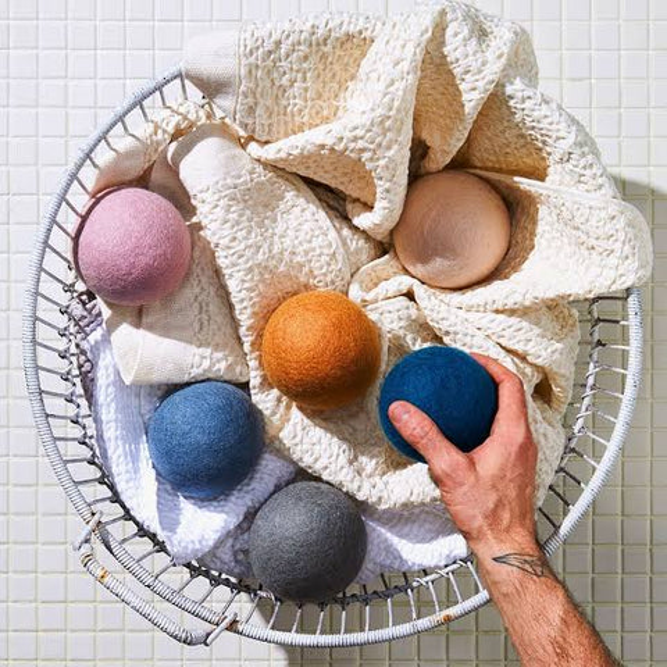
### how far away is the pink wool ball located at (132, 246) from the white knit blanket located at (238, 506)
Measure in cm.
About 20cm.

### Ignore everything else; how wide is the gray wool ball located at (307, 542)? Measure in cm.
Maybe 8cm.

### The brown wool ball located at (320, 350) — how wide is it in reality? Measure in cm.
The brown wool ball located at (320, 350): about 8cm.

### Does the pink wool ball located at (132, 246) have a width larger than 20cm? (Y/N)
N

### Before I pick it up, is the wire laundry basket wider than 20cm? (Y/N)
Y

### Find the true width of the light blue dryer ball located at (206, 438). Measure in cm.
About 8cm.

